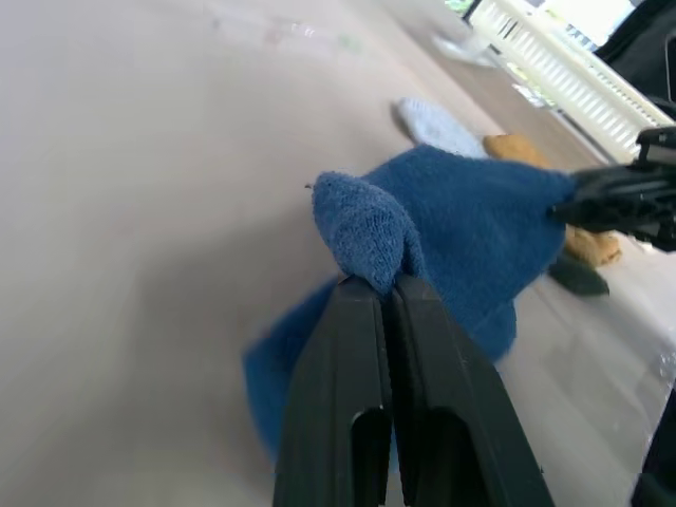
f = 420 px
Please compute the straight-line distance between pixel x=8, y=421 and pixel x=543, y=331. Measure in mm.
The distance is about 251 millimetres.
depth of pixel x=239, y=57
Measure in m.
Close to 0.252 metres.
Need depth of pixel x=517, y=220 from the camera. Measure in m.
It's 0.178 metres away.
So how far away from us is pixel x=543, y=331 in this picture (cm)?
Pixel x=543, y=331 sits about 24.8 centimetres away.
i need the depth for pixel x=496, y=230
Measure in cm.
About 16.9 centimetres from the camera.
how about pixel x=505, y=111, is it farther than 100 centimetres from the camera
No
